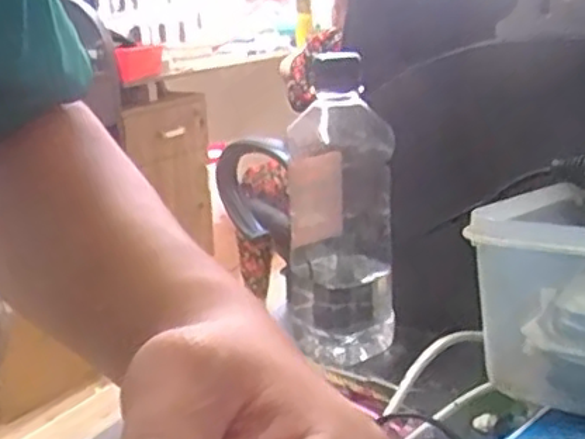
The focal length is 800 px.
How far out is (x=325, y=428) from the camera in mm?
196

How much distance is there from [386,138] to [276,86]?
2152 millimetres

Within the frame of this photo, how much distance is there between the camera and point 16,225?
0.38m

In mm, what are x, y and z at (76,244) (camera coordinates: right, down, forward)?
(-99, 11, 361)

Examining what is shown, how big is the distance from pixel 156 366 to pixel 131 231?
149 mm

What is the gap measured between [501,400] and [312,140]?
19.0cm

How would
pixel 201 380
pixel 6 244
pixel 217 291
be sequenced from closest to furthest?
pixel 201 380, pixel 217 291, pixel 6 244

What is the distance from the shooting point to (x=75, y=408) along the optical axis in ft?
6.36

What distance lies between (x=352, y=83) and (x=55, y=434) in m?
1.67

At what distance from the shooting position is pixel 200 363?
0.20m

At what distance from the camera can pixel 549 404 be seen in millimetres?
338

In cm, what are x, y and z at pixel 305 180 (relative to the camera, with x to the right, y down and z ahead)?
(0.8, -2.4, 49.5)

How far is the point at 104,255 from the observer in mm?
347

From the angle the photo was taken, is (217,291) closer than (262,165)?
Yes

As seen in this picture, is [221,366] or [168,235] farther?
[168,235]

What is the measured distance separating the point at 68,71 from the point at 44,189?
5.8 centimetres

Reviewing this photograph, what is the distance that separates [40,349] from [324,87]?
1.72 m

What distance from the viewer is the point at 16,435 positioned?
1.92m

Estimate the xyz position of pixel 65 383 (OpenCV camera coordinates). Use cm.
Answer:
(-57.0, 41.1, 197.0)

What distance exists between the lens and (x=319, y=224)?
504 mm

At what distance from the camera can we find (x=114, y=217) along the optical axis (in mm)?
354

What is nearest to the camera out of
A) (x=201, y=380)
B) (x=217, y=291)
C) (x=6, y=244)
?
(x=201, y=380)

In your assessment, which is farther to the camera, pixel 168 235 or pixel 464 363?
pixel 464 363
